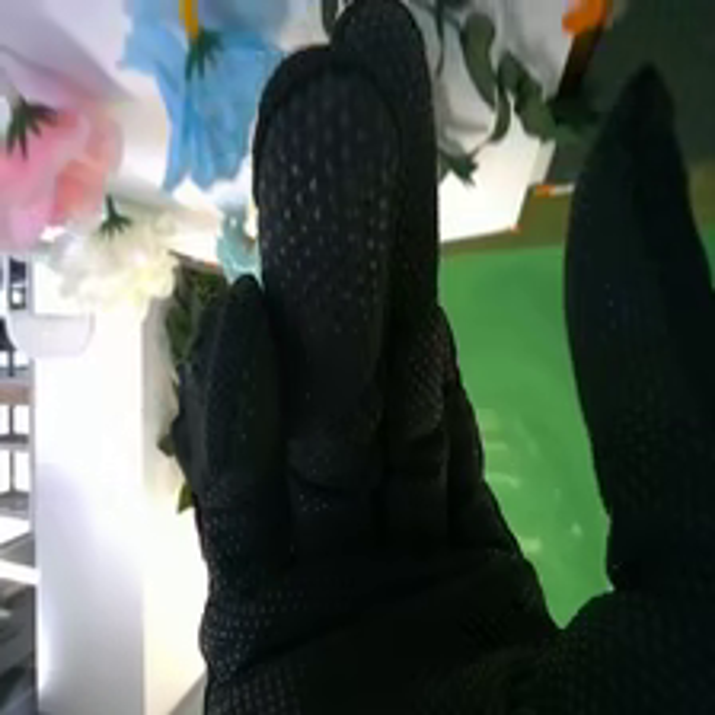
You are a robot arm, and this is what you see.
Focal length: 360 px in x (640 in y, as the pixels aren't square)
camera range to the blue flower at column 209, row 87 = 102 mm
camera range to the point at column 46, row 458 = 2790 mm
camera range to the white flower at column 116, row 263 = 213 mm
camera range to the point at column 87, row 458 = 2722 mm
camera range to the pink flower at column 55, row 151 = 122 mm
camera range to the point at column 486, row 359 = 1140 mm
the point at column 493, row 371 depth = 1136 mm
